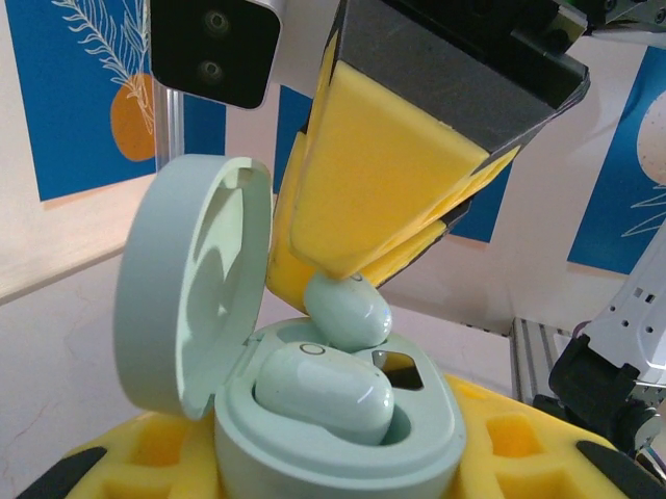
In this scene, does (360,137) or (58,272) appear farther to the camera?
(58,272)

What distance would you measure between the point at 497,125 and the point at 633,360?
36.9 centimetres

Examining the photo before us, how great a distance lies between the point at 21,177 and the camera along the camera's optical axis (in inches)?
23.15

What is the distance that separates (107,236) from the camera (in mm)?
762

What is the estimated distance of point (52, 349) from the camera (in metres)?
0.510

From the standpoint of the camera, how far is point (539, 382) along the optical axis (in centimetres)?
57.0

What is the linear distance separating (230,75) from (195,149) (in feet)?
2.462

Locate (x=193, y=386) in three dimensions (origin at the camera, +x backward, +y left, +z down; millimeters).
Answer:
(-67, 23, 23)

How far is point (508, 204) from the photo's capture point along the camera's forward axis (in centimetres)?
67.1

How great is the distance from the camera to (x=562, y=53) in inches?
4.38

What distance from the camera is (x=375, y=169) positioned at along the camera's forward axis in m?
0.077

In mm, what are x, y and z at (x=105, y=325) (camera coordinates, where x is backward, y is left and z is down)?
(-566, 318, 107)

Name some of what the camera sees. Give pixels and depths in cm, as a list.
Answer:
- mint earbud [349,313]: 8.4 cm
- open case [343,450]: 5.5 cm

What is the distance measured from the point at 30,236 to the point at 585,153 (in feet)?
2.798

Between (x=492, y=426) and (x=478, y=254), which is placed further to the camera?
(x=478, y=254)

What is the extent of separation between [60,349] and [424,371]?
0.576m

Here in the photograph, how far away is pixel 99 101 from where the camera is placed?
67.9cm
